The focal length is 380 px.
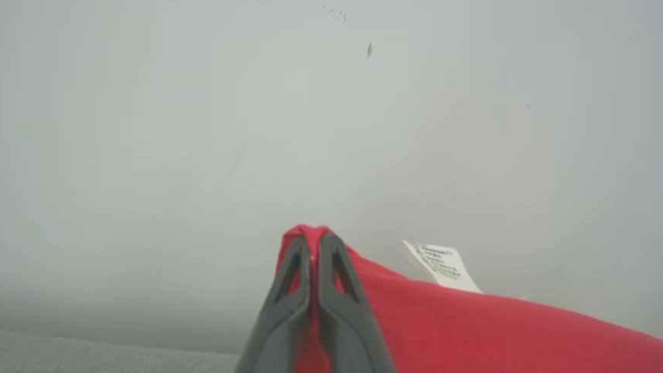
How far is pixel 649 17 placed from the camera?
0.36m

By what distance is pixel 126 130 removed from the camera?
31.1 cm

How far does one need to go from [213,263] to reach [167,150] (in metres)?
0.13

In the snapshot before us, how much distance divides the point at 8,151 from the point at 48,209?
5.9cm

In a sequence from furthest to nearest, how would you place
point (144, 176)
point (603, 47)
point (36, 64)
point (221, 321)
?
point (221, 321) → point (603, 47) → point (144, 176) → point (36, 64)

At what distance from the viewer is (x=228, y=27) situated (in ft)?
0.97

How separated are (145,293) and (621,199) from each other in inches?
22.42

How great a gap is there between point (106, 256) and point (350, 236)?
0.25 m

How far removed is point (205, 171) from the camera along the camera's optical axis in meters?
0.34

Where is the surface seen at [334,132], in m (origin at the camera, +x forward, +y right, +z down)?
(0.350, 0.003, -0.049)

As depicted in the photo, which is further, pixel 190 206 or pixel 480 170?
pixel 480 170

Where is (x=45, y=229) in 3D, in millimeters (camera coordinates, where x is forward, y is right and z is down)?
(330, -272, 40)

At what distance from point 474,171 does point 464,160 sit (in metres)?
0.02

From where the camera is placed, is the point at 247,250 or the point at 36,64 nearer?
the point at 36,64

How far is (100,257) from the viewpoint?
354mm

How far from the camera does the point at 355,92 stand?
33.8cm

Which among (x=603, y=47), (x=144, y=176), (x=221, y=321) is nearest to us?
(x=144, y=176)

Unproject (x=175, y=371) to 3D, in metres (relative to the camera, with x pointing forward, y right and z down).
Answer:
(0.269, -0.123, 0.145)

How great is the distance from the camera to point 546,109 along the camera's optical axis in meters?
0.38

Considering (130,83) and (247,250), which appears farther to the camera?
(247,250)

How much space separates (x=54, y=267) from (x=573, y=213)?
0.58 meters

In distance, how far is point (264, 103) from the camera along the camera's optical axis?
0.33m

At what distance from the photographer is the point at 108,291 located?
14.64 inches
